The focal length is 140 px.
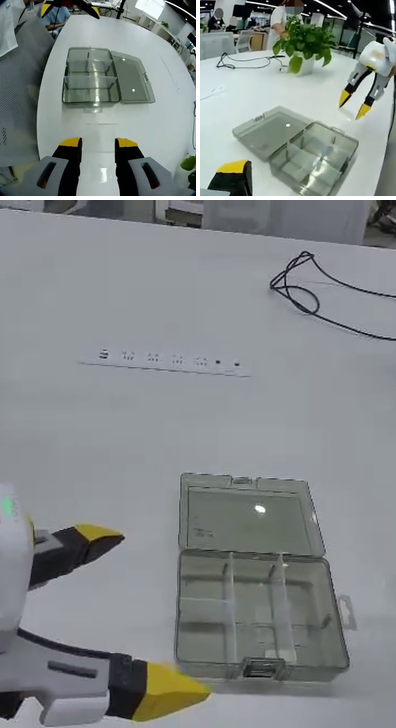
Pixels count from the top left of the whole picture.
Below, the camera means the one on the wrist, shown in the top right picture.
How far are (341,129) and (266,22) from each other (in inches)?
218.26

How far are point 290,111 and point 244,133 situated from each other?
141 millimetres

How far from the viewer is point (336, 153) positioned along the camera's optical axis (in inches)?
11.62

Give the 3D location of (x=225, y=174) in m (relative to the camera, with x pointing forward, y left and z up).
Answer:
(0.079, 0.054, -0.052)

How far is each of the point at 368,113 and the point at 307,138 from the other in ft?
0.959

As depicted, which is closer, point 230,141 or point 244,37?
point 230,141

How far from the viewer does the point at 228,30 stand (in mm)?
3055

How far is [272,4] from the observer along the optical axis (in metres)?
4.525

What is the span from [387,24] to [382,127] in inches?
219.01

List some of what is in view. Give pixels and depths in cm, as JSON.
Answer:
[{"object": "box", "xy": [316, 157], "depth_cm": 28.0}]

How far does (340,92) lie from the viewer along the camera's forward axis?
62.5cm

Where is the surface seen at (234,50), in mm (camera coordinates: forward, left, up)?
(1095, 569, 404)

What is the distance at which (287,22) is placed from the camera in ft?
2.342

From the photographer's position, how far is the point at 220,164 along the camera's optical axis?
228mm

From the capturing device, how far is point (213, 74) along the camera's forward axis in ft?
2.069

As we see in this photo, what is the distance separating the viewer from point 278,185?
0.213 m

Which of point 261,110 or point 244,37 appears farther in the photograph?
point 244,37

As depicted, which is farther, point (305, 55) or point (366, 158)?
point (305, 55)
